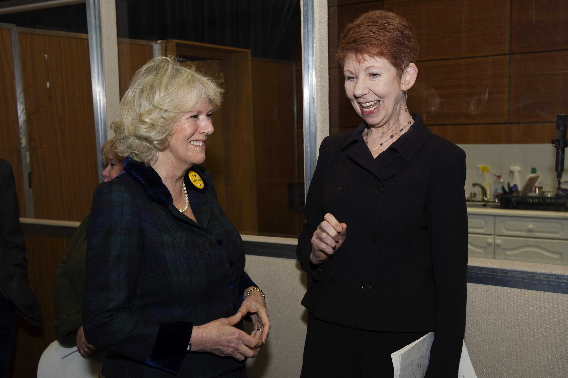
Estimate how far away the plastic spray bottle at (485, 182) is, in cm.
367.0
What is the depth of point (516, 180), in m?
3.094
